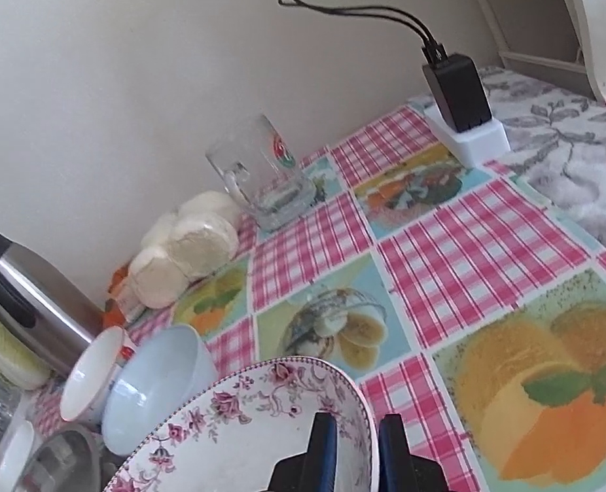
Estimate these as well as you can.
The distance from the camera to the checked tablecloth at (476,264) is 10 inches.
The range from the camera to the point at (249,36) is 21 inches.
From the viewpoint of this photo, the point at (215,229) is 18 inches away.
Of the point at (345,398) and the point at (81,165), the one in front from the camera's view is the point at (345,398).
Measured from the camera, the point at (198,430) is 7 inches away.
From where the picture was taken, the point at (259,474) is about 7 inches away.
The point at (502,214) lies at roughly 11 inches from the camera.
